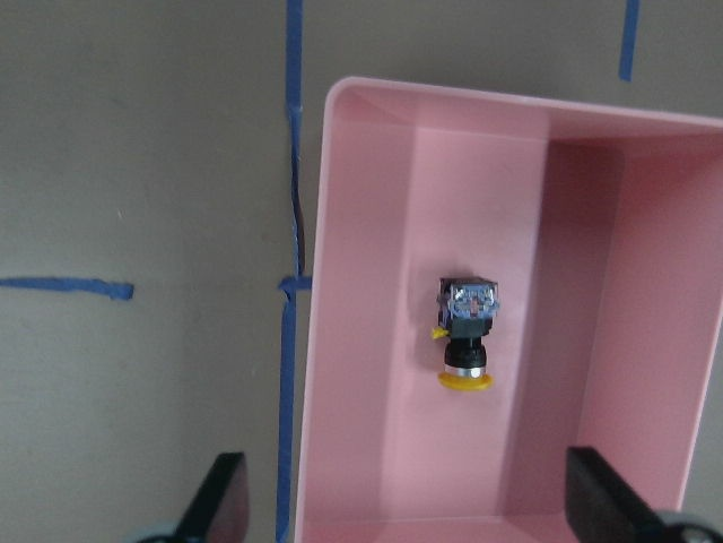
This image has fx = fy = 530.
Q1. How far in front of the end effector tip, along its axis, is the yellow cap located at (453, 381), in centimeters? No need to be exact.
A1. around 20 cm

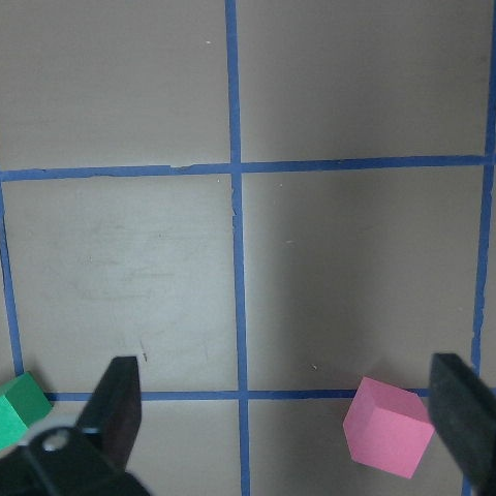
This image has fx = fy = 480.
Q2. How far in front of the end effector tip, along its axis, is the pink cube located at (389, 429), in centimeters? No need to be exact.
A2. around 26 cm

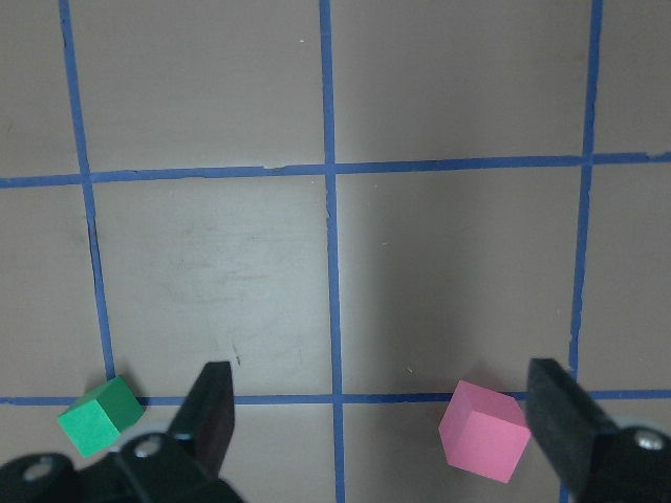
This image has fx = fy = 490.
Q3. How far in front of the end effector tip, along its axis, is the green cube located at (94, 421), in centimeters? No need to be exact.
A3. around 27 cm

